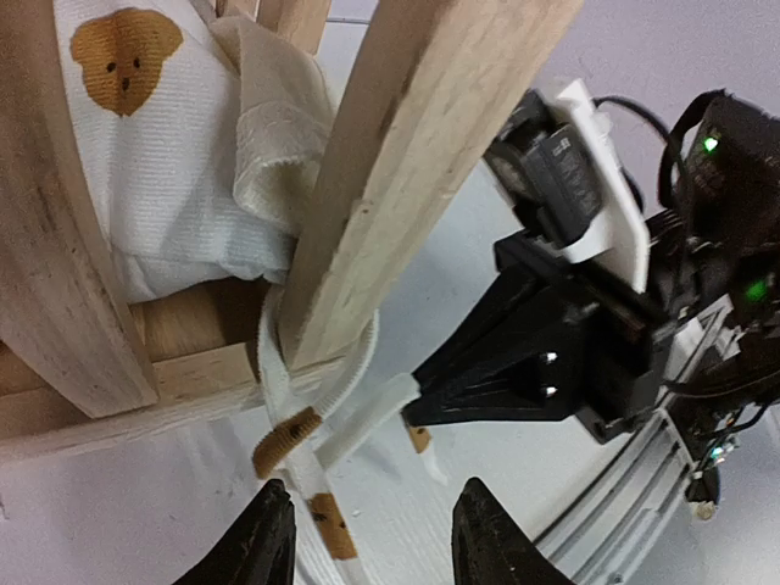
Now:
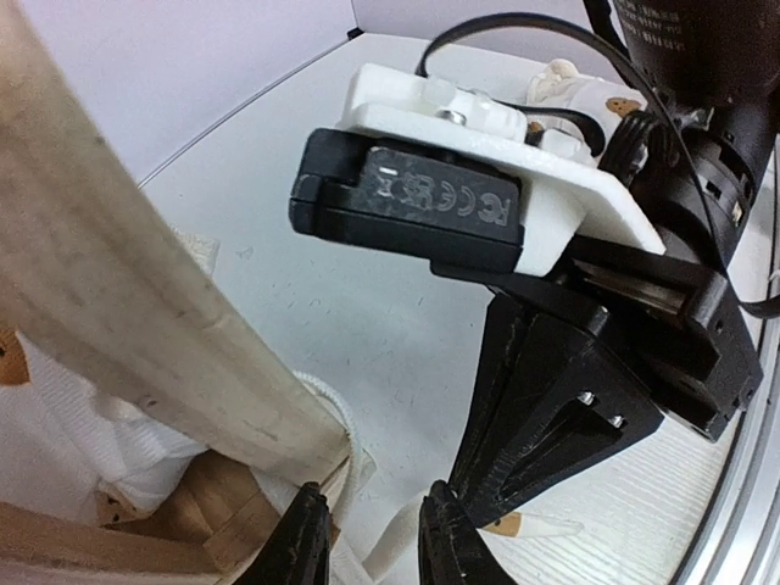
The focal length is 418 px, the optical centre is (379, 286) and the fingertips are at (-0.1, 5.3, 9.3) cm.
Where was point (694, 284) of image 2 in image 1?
[657, 318]
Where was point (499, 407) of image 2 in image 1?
[489, 333]
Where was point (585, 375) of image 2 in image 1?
[560, 339]
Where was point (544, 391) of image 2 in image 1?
[531, 332]
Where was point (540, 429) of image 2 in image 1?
[505, 365]
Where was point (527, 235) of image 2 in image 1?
[586, 233]
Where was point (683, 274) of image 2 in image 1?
[653, 308]
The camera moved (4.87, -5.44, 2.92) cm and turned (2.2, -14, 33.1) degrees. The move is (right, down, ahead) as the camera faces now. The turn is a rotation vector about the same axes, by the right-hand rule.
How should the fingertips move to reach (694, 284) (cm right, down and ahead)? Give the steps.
Match in image 1: (657, 318)
Lens distortion: too large to triangulate
Estimated depth ~ 7.8 cm
Right of the camera ~ 7.3 cm
Down from the camera ~ 0.0 cm
Offset = (right, down, depth) - fingertips = (7.3, 0.0, 7.8) - (-0.1, 5.3, 9.3) = (7.4, -5.3, -1.5) cm
If I closed now, would that point be between the fingertips? no
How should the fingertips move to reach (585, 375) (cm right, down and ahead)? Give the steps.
Match in image 1: (560, 339)
Lens distortion: too large to triangulate
Estimated depth ~ 10.3 cm
Right of the camera ~ 5.6 cm
Down from the camera ~ 2.5 cm
Offset = (right, down, depth) - fingertips = (5.6, 2.5, 10.3) - (-0.1, 5.3, 9.3) = (5.7, -2.8, 1.0) cm
If I closed now, would that point be between the fingertips? no
